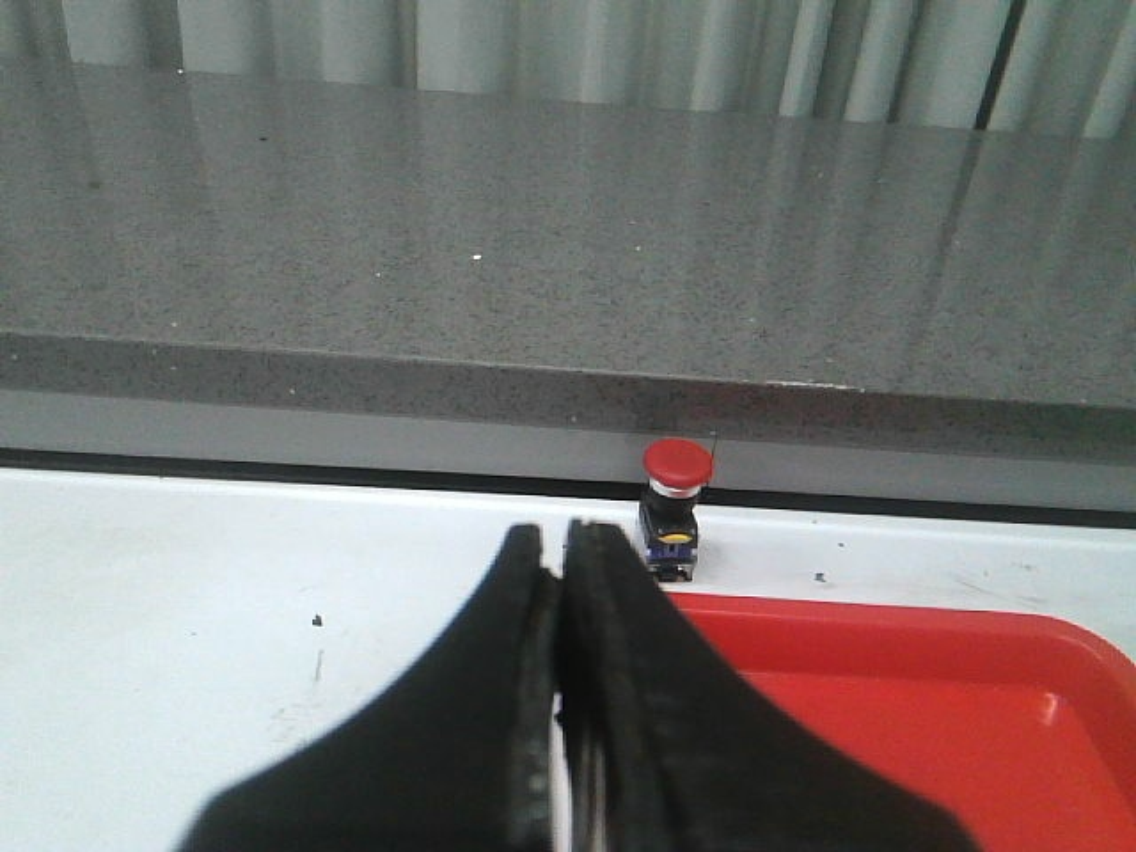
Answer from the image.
the dark red cap at pixel (677, 462) width across (m)	0.036
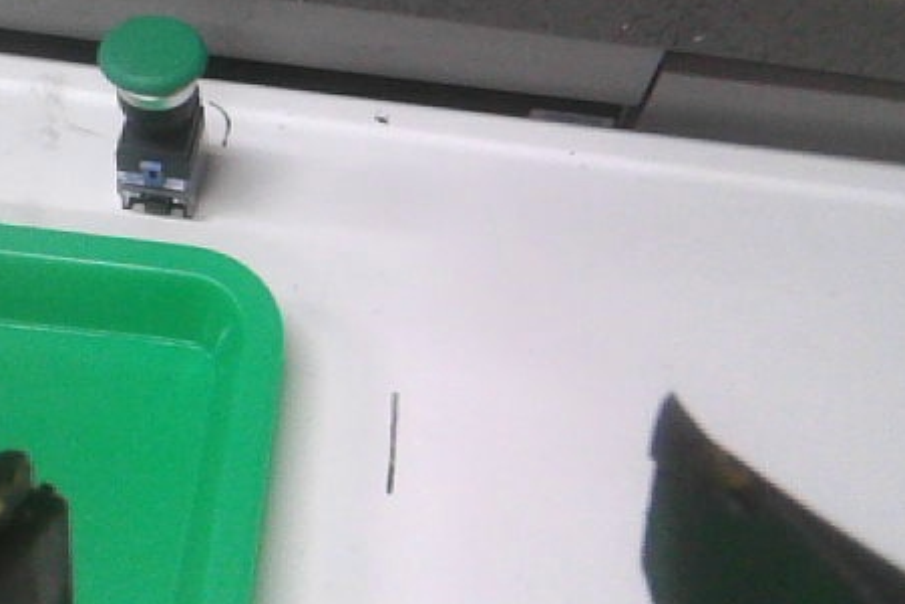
the green cap at pixel (149, 55) width across (m)	0.038
